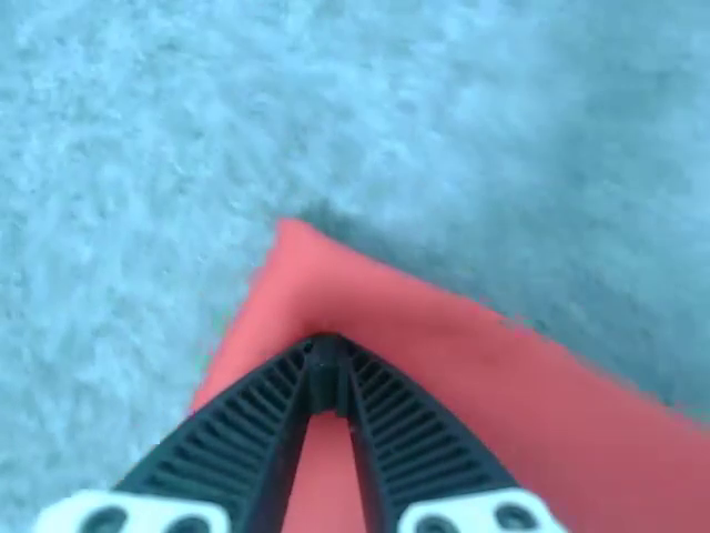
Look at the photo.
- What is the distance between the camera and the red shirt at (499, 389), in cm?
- approximately 13.4 centimeters
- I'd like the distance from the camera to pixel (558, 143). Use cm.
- approximately 13.4 centimeters
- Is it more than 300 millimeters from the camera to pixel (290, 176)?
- no
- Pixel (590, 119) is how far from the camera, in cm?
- approximately 13.4 centimeters
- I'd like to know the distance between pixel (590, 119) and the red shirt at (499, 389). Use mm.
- approximately 76 millimeters
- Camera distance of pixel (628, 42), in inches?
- approximately 5.3 inches
